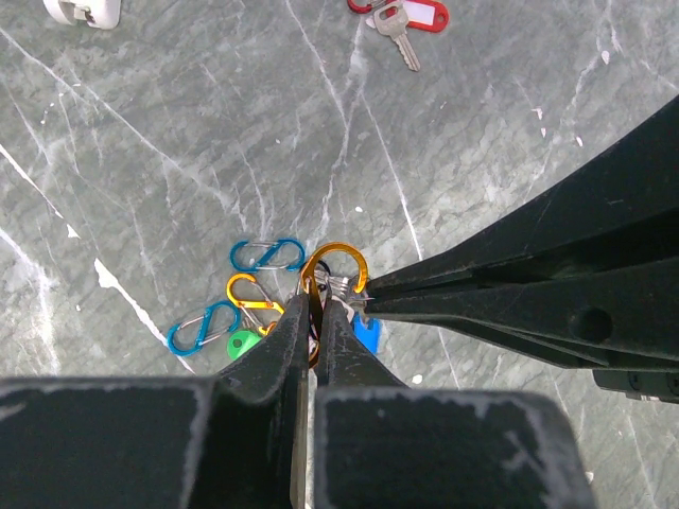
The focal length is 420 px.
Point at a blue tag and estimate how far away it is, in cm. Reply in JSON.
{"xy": [366, 329], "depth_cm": 29.3}
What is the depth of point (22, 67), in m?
0.274
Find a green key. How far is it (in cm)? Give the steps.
Location: (241, 339)
Opposite edges: (227, 352), (253, 332)
Size in pixels = sqrt((253 - 227)^2 + (352 - 332)^2) = 33 px
Actual size: about 2.2 cm
Depth = focal length * actual size / size in pixels = 420 * 2.2 / 33 = 28.0 cm
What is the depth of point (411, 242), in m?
0.306
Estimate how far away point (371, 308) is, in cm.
15.0
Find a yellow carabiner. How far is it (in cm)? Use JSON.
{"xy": [244, 304], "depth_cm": 28.5}
